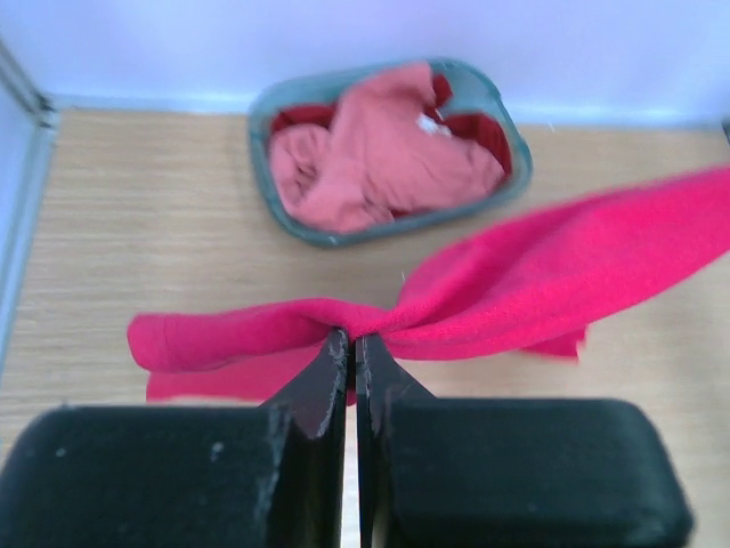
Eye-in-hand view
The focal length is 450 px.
How much further from the lens than the spot at (x=485, y=361) is the spot at (x=444, y=115)?
Answer:
10.3 cm
How do the spot at (x=246, y=230) and the spot at (x=533, y=134) compare, which is closer to the camera?
Answer:
The spot at (x=246, y=230)
distance the spot at (x=254, y=27) and the spot at (x=246, y=230)
Answer:
26.6 cm
Measure the straight-line distance from the spot at (x=633, y=29) to the spot at (x=485, y=361).
Answer:
51.1 cm
Please verify whether the lens is less than 100 cm from the spot at (x=633, y=29).
Answer:
Yep
What is the distance between the spot at (x=533, y=134) and the spot at (x=41, y=275), measured point to point?
Answer:
74.9 cm
The spot at (x=254, y=27) — depth?
Answer:
58.5 cm
From where this photo was taken, how far away is the spot at (x=41, y=275)?
Answer:
55.5 cm
